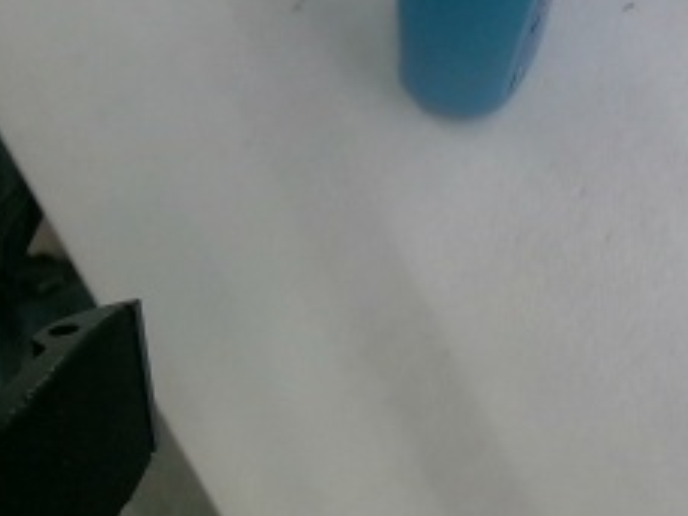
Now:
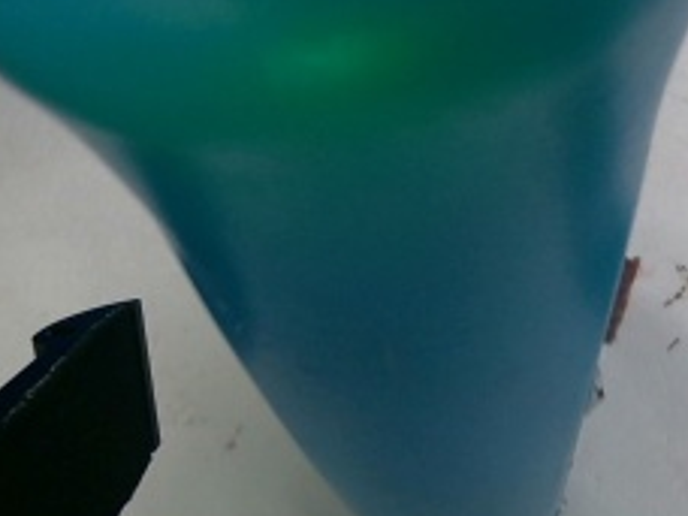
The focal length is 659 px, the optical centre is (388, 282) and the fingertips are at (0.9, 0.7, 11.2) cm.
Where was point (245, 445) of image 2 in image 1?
[308, 9]
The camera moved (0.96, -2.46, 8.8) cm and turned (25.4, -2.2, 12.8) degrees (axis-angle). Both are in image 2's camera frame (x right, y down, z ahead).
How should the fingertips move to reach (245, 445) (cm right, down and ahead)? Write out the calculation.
Same point in image 1: (308, 9)
Lens distortion: small
Corrected for the turn = (308, 9) rotated by (-25.4, 2.2, -12.8) degrees = (316, 333)
Parallax in y = 333 - 445 = -112 px
Pixels from centre = 333 - 282 = 51 px
Depth = (focal length * move down - pixels from centre * move ahead) / parallax = (659 * (-2.46) - 51 * 8.8) / (-112) = (-1621.14 - 448.8) / (-112) = -2069.94 / (-112) = 18.5 cm
Right of the camera = (x - centre x) * depth / focal length = (245 - 388) * 18.5 / 659 = -4.0 cm
Down from the camera = (y - centre y) * depth / focal length = (445 - 282) * 18.5 / 659 = 4.6 cm
Offset = (right, down, depth) - fingertips = (-4.0, 4.6, 18.5) - (0.9, 0.7, 11.2) = (-4.9, 3.9, 7.3) cm
Would closing now pinch that exact spot? no
